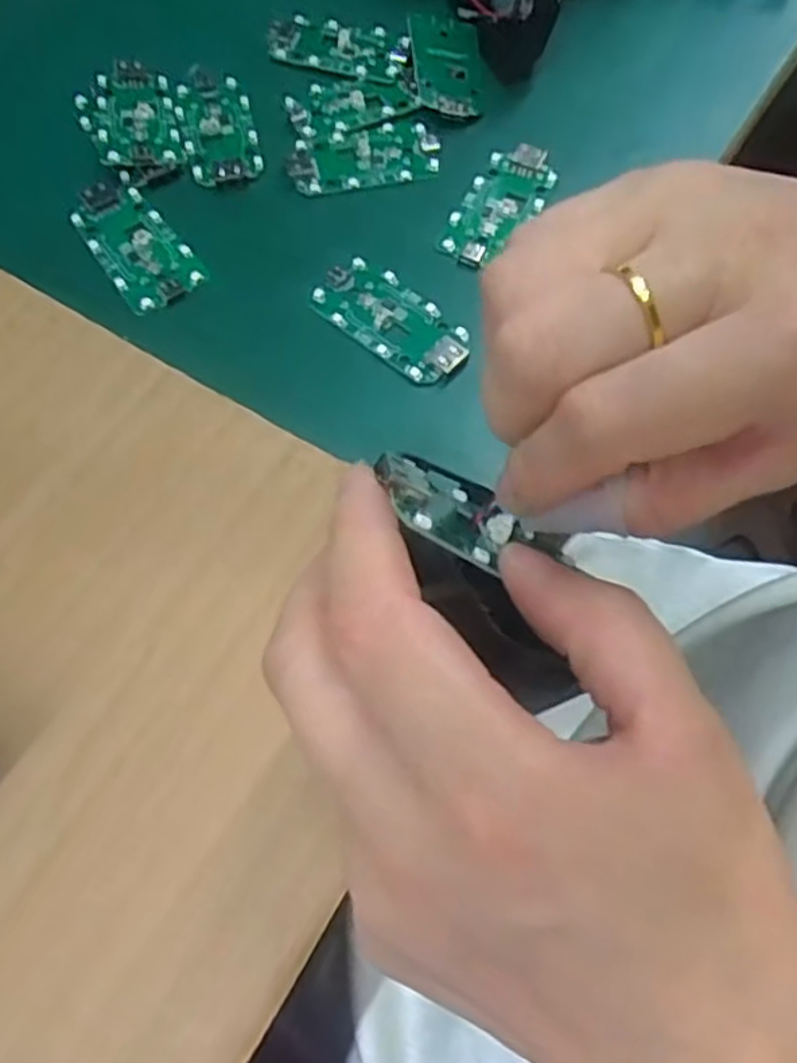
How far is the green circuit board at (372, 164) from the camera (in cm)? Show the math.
Opposite edges: (286, 171), (441, 148)
Actual size ≈ 6.5 cm
Size in pixels = sqrt((441 - 286)^2 + (171 - 148)^2) = 157 px
Focal length ≈ 820 px
Depth = focal length * actual size / size in pixels = 820 * 6.5 / 157 = 33.9 cm
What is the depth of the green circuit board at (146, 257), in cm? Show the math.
Opposite edges: (93, 185), (176, 301)
Actual size ≈ 5.5 cm
Size in pixels = sqrt((176 - 93)^2 + (301 - 185)^2) = 143 px
Depth = focal length * actual size / size in pixels = 820 * 5.5 / 143 = 31.5 cm
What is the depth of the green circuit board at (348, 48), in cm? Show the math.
Opposite edges: (267, 37), (410, 60)
Actual size ≈ 6.5 cm
Size in pixels = sqrt((410 - 267)^2 + (60 - 37)^2) = 145 px
Depth = focal length * actual size / size in pixels = 820 * 6.5 / 145 = 36.8 cm
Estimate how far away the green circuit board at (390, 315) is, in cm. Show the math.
Opposite edges: (327, 273), (460, 370)
Actual size ≈ 6.1 cm
Size in pixels = sqrt((460 - 327)^2 + (370 - 273)^2) = 165 px
Depth = focal length * actual size / size in pixels = 820 * 6.1 / 165 = 30.3 cm
